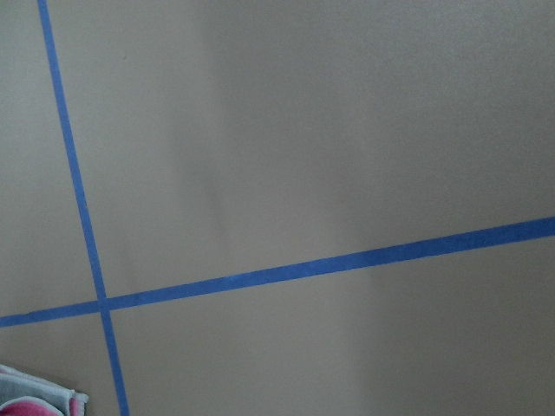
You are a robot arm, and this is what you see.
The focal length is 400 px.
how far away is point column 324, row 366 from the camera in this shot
About 0.264 m
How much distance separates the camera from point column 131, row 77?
About 0.313 m
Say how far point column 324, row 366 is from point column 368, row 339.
About 0.036 m
